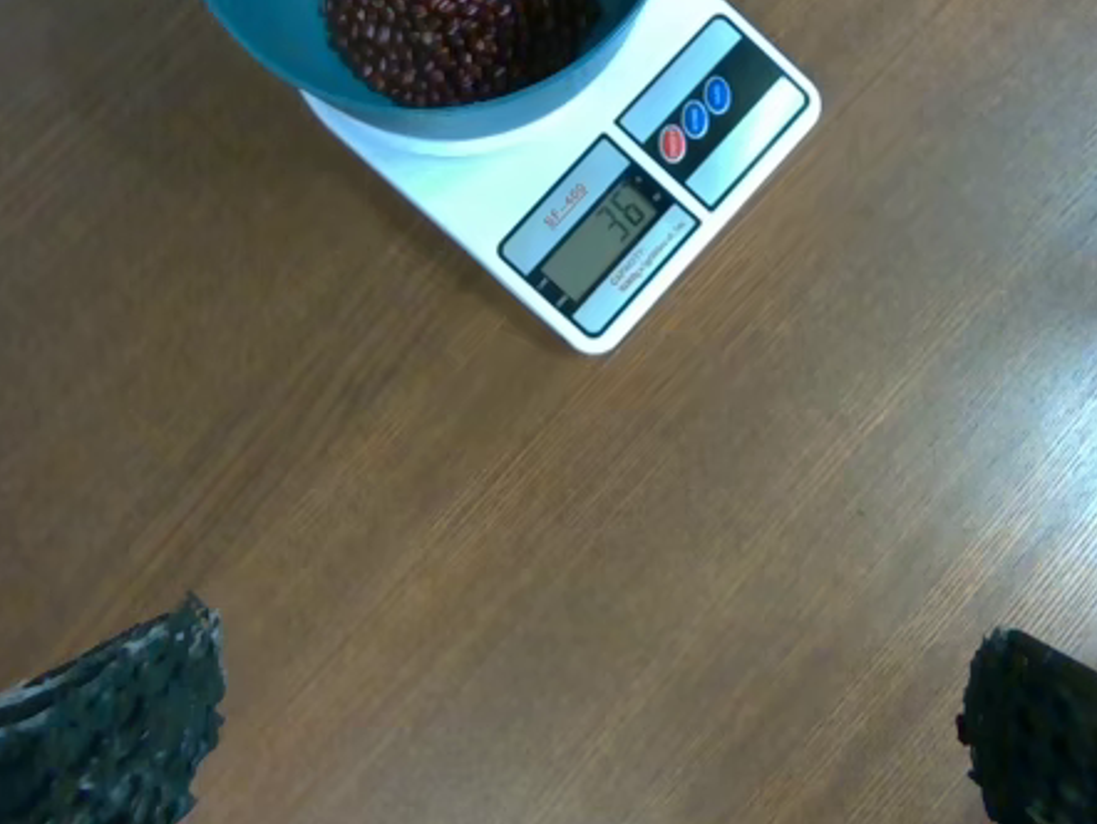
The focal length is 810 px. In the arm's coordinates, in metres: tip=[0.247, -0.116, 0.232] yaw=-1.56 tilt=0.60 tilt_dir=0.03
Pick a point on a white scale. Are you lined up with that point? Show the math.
White scale: pixel (619, 209)
Where the gripper would land if lowered straight down: (612, 546)
Error right in the picture ~ 0.002 m
Error up in the picture ~ 0.139 m
Picture right, in the arm's axes = (cos(yaw), sin(yaw)) = (cos(-1.56), sin(-1.56)) = (0.011, -1.000)
Picture up, in the arm's axes = (-sin(yaw), cos(yaw)) = (1.000, 0.011)
Move = error right * picture right + error up * picture up = 0.002 * (0.011, -1.000) + 0.139 * (1.000, 0.011) = (0.139, 0.000) m
New position = tip + move = (0.247, -0.116) + (0.139, 0.000) = (0.386, -0.116) m
Length of the move = sqrt(0.139**2 + 0.000**2) = 0.139 m
Lined up (within 0.02 m)? 0.139 >= 0.02, so no
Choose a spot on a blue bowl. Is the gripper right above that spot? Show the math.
Blue bowl: pixel (261, 21)
Where the gripper would land if lowered straight down: (612, 546)
Error right in the picture ~ -0.125 m
Error up in the picture ~ 0.186 m
Picture right, in the arm's axes = (cos(yaw), sin(yaw)) = (cos(-1.56), sin(-1.56)) = (0.011, -1.000)
Picture up, in the arm's axes = (-sin(yaw), cos(yaw)) = (1.000, 0.011)
Move = error right * picture right + error up * picture up = -0.125 * (0.011, -1.000) + 0.186 * (1.000, 0.011) = (0.185, 0.127) m
New position = tip + move = (0.247, -0.116) + (0.185, 0.127) = (0.432, 0.011) m
Length of the move = sqrt(0.185**2 + 0.127**2) = 0.224 m
Lined up (within 0.02 m)? 0.224 >= 0.02, so no
